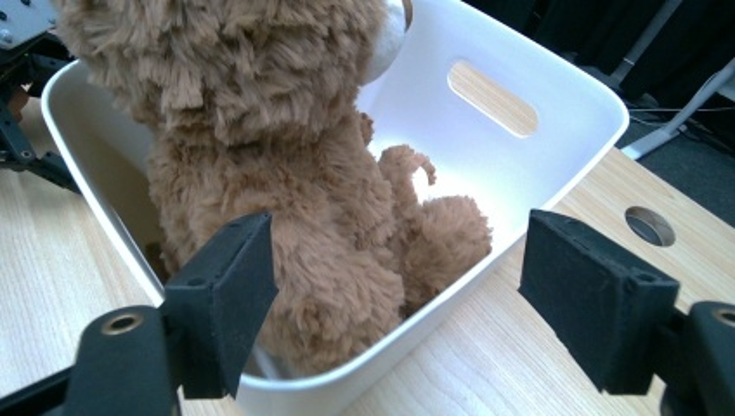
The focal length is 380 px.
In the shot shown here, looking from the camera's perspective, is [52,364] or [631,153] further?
[631,153]

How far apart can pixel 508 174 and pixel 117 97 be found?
0.262 meters

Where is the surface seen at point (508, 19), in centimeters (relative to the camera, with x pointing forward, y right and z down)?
(184.1, 69.7, -92.3)

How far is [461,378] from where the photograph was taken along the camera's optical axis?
0.252 meters

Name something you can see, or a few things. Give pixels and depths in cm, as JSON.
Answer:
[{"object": "plush toy", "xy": [260, 130], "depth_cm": 12.1}, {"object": "bin", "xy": [468, 148], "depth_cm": 31.5}]

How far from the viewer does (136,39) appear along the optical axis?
0.104 metres

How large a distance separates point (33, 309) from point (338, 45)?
26.2cm

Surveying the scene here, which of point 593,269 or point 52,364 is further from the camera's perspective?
point 52,364

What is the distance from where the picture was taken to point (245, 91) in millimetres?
112

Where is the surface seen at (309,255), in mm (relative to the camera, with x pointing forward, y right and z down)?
(140, -21, 18)

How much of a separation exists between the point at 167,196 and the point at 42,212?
20.1cm

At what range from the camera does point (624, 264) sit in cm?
6.8

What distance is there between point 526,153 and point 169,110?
0.245 metres

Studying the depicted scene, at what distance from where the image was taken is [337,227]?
0.527ft

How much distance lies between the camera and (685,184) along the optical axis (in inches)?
58.40

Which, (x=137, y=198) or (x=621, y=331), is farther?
(x=137, y=198)

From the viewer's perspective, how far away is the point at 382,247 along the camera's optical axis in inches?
7.58

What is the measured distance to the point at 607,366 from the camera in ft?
0.223
